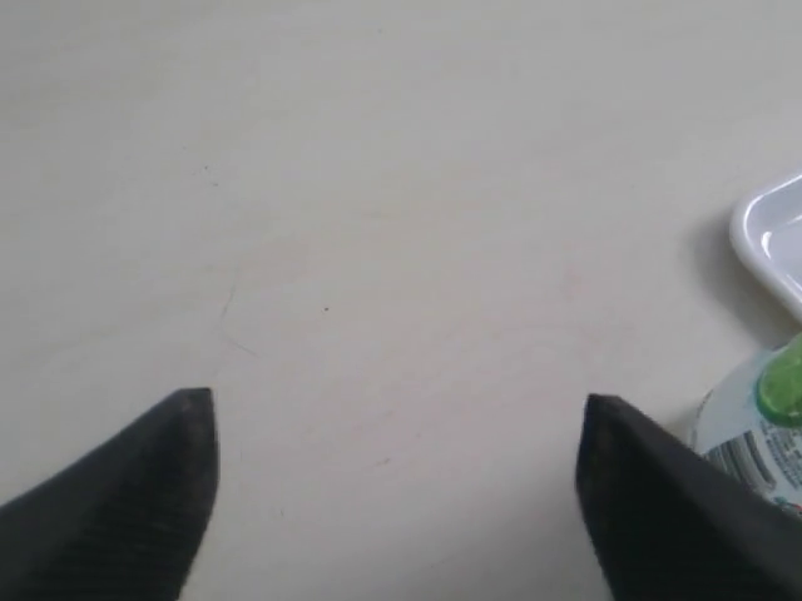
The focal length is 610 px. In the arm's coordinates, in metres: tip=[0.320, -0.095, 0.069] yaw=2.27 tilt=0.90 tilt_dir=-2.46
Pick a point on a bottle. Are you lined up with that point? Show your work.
Bottle: at (758, 432)
Spot straight below the gripper: (396, 525)
Gap right in the picture ≈ 0.100 m
Gap up in the picture ≈ 0.018 m
Picture right, in the arm's axes = (cos(yaw), sin(yaw)) = (cos(2.27), sin(2.27)) = (-0.644, 0.765)
Picture up, in the arm's axes = (-sin(yaw), cos(yaw)) = (-0.765, -0.644)
Move = gap right * picture right + gap up * picture up = 0.100 * (-0.644, 0.765) + 0.018 * (-0.765, -0.644) = (-0.078, 0.065) m
Goal = tip + move = (0.320, -0.095) + (-0.078, 0.065) = (0.242, -0.030) m
Distance to move = sqrt((-0.078)^2 + 0.065^2) = 0.102 m
Lined up (within 0.02 m)? 0.102 >= 0.02, so no
